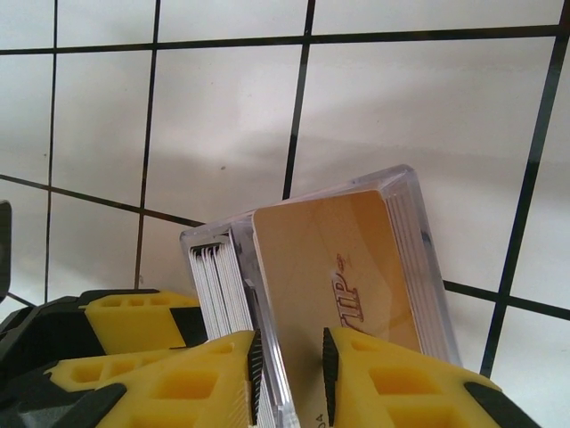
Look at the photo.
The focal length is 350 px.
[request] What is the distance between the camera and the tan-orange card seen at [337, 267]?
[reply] 10.7 cm
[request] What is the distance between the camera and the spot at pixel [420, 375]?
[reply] 6.8 cm
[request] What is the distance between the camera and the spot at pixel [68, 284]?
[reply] 26.4 cm
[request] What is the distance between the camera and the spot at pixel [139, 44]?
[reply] 21.5 cm
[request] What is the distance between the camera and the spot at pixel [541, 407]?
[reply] 13.4 cm
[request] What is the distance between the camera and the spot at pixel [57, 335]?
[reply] 16.6 cm
